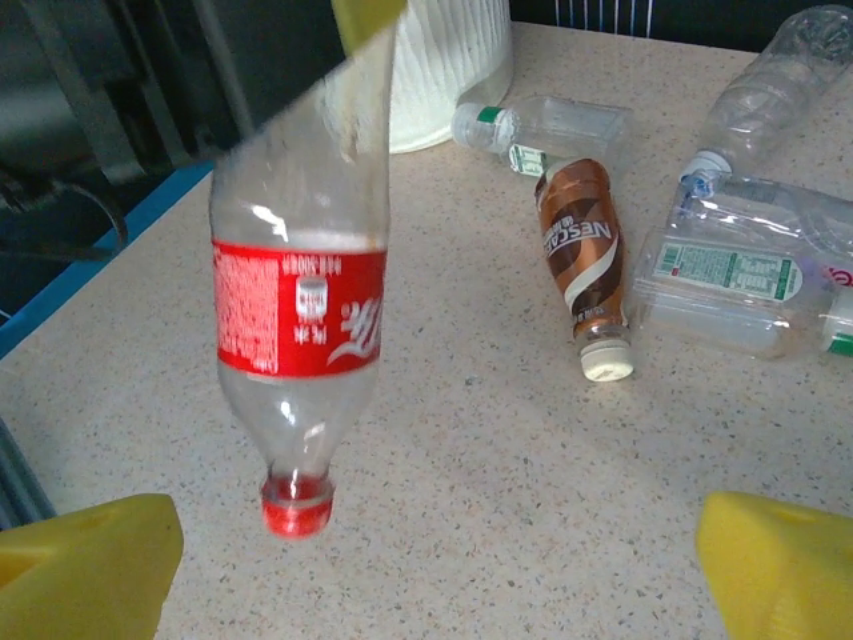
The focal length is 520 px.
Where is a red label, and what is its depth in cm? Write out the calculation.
Pixel: (297, 312)
Opposite edges: (216, 306), (380, 317)
Apparent size = sqrt((380 - 216)^2 + (317 - 306)^2) = 164 px
Real size ≈ 5.6 cm
Distance = focal length * real size / apparent size = 520 * 5.6 / 164 = 17.8 cm
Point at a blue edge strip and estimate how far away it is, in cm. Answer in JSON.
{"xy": [181, 180], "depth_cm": 65.5}
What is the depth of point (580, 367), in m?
0.36
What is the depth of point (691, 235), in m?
0.34
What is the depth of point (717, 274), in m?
0.31
